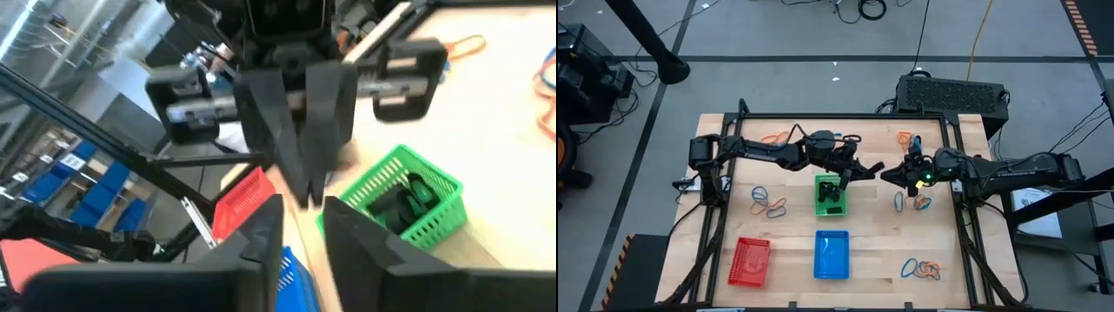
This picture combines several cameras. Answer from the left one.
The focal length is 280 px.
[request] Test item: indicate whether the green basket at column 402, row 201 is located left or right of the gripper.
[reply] Right, judging by the image.
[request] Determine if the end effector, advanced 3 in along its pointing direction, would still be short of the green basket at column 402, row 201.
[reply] yes
